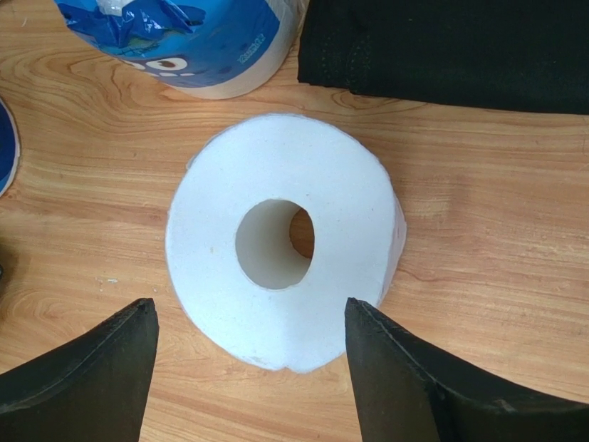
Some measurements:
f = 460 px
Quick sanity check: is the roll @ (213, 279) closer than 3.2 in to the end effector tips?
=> Yep
